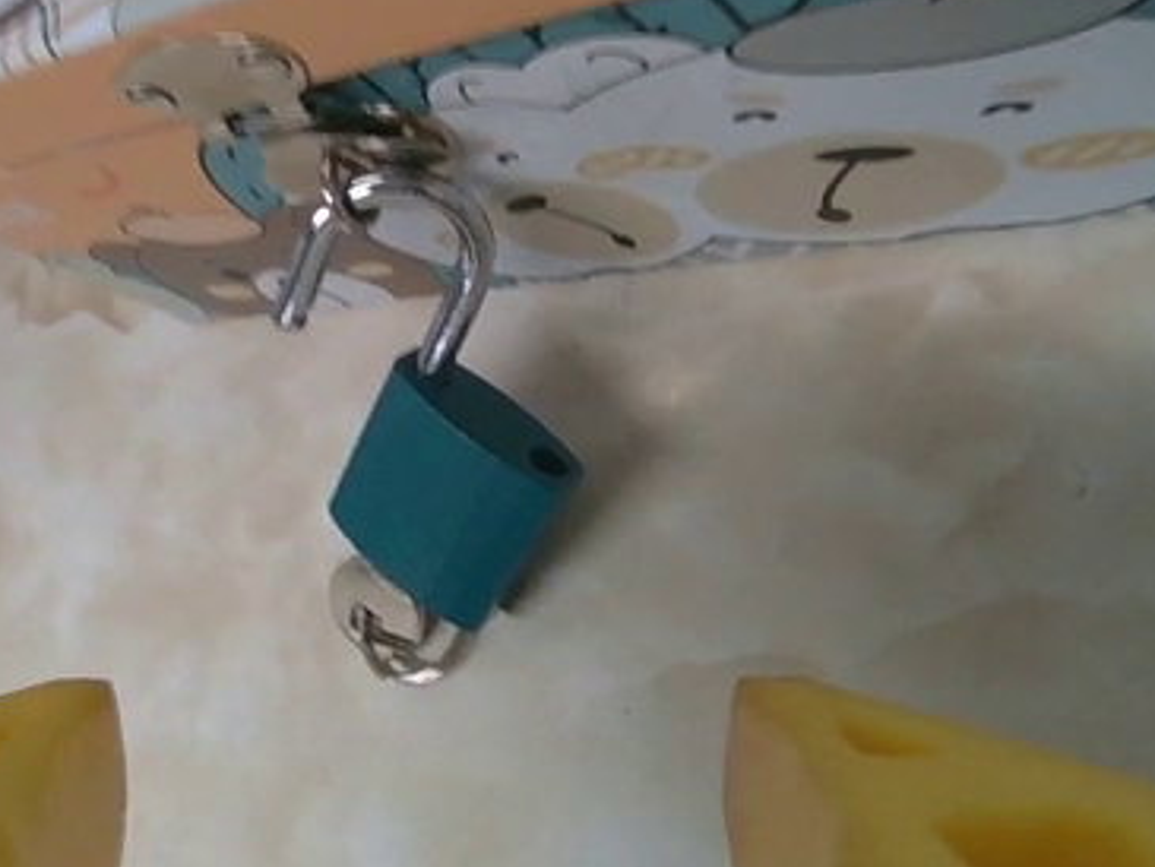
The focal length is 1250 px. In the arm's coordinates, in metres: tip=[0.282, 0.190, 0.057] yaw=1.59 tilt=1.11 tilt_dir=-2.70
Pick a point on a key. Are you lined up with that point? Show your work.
Key: at (403, 624)
Where the gripper would land, going straight down: (724, 794)
Gap right in the picture ≈ -0.041 m
Gap up in the picture ≈ 0.023 m
Picture right, in the arm's axes = (cos(yaw), sin(yaw)) = (cos(1.59), sin(1.59)) = (-0.019, 1.000)
Picture up, in the arm's axes = (-sin(yaw), cos(yaw)) = (-1.000, -0.019)
Move = gap right × picture right + gap up × picture up = -0.041 × (-0.019, 1.000) + 0.023 × (-1.000, -0.019) = (-0.022, -0.041) m
Target = tip + move = (0.282, 0.190) + (-0.022, -0.041) = (0.260, 0.149) m
Distance to move = √((-0.022)² + (-0.041)²) = 0.047 m
Lined up (within 0.02 m)? 0.047 ≥ 0.02, so no
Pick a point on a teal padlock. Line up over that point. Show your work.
Teal padlock: at (457, 488)
Where the gripper would land, going straight down: (724, 794)
Gap right in the picture ≈ -0.018 m
Gap up in the picture ≈ 0.031 m
Picture right, in the arm's axes = (cos(yaw), sin(yaw)) = (cos(1.59), sin(1.59)) = (-0.019, 1.000)
Picture up, in the arm's axes = (-sin(yaw), cos(yaw)) = (-1.000, -0.019)
Move = gap right × picture right + gap up × picture up = -0.018 × (-0.019, 1.000) + 0.031 × (-1.000, -0.019) = (-0.031, -0.019) m
Target = tip + move = (0.282, 0.190) + (-0.031, -0.019) = (0.251, 0.171) m
Distance to move = √((-0.031)² + (-0.019)²) = 0.036 m
Already lined up (within 0.02 m)? 0.036 ≥ 0.02, so no
